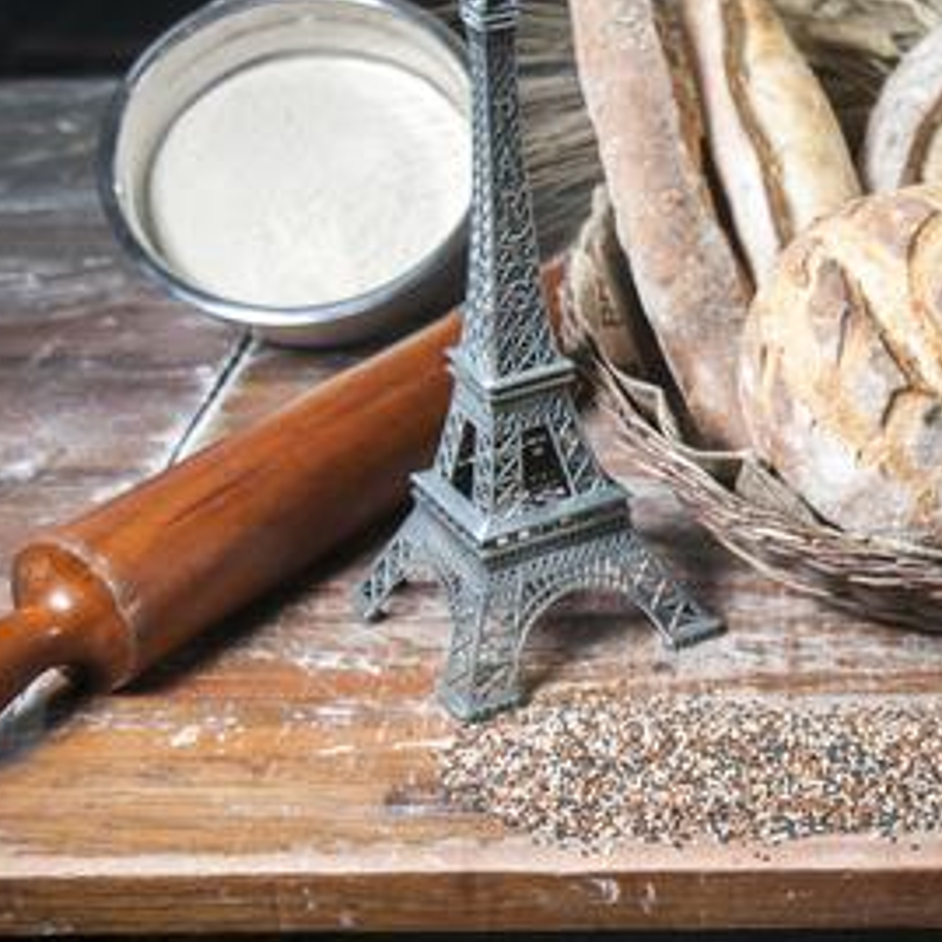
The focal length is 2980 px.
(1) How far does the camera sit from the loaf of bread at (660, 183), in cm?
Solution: Around 132.9 cm
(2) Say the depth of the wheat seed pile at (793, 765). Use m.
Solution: Around 1.229 m
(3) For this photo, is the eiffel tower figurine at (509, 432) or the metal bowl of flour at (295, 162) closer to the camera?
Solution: The eiffel tower figurine
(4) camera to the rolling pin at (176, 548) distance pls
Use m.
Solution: Around 1.267 m
